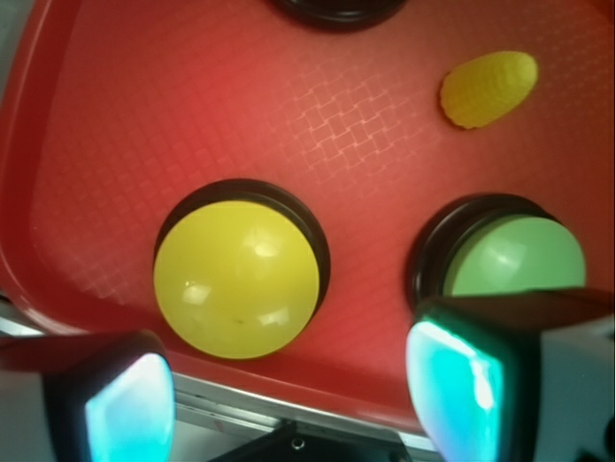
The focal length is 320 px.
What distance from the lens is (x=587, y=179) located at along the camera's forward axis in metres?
0.162

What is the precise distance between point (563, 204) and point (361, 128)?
0.121 metres

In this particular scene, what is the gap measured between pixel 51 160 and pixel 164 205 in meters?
0.060

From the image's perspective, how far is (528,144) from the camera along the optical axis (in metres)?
0.157

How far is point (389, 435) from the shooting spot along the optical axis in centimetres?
16.2

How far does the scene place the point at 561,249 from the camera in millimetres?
128

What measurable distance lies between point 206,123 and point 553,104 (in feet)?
0.590

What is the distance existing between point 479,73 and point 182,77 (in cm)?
13.1

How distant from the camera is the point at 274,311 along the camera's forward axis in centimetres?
12.6

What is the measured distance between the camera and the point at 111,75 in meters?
0.143

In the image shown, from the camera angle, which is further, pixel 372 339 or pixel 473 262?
pixel 372 339

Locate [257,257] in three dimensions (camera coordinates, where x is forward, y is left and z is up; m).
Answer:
(0.122, 0.013, -0.008)

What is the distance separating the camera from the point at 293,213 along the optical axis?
0.131 m

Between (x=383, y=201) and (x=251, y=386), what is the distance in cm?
11.3

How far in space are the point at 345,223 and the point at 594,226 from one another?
14.7cm

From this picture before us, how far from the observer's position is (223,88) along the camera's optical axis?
0.146 meters

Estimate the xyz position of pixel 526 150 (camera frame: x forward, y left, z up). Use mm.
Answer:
(157, -122, 44)

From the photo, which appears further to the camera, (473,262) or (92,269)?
(92,269)

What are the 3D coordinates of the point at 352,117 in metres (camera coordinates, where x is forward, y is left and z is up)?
(0.151, -0.029, 0.056)

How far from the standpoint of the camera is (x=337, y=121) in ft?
0.494
